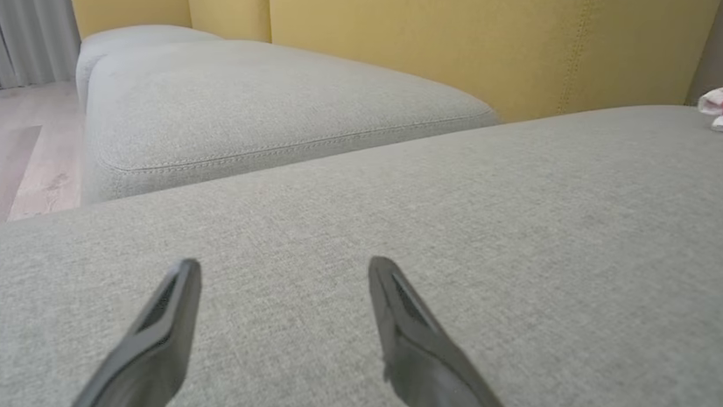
What's the distance between pixel x=529, y=396 and pixel x=507, y=264? Measure in mm. 62
I need to know which of pixel x=507, y=264 and pixel x=576, y=190 is farther from the camera. pixel x=576, y=190
How far from the camera would you say pixel x=558, y=91 is? Measure in mm. 649
How far from pixel x=474, y=291 is pixel x=558, y=91? Measure in mm. 574
how far away is pixel x=664, y=255 from pixel x=576, y=190
Measure in mm. 62
between pixel x=410, y=207 and pixel x=529, y=396 which is further from camera pixel x=410, y=207
